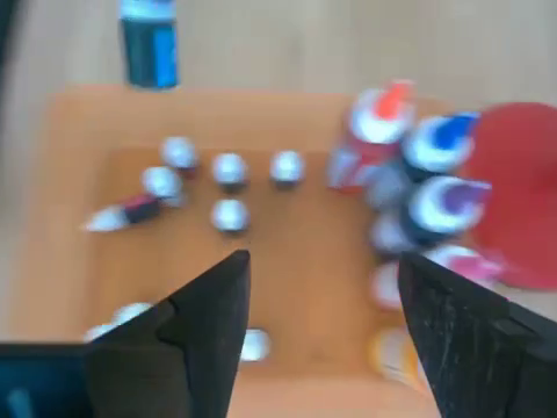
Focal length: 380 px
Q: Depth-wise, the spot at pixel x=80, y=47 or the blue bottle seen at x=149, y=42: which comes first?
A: The blue bottle seen at x=149, y=42.
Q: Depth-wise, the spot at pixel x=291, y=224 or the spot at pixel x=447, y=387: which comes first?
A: The spot at pixel x=447, y=387.
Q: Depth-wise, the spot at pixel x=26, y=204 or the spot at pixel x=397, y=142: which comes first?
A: The spot at pixel x=397, y=142.
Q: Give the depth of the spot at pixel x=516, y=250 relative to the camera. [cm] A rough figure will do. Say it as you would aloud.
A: Twenty-five centimetres.
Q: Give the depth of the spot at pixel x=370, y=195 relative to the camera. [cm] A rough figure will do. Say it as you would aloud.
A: Twenty-seven centimetres.
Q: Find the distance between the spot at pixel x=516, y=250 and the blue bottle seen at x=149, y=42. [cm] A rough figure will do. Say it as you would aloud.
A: Twenty-six centimetres.
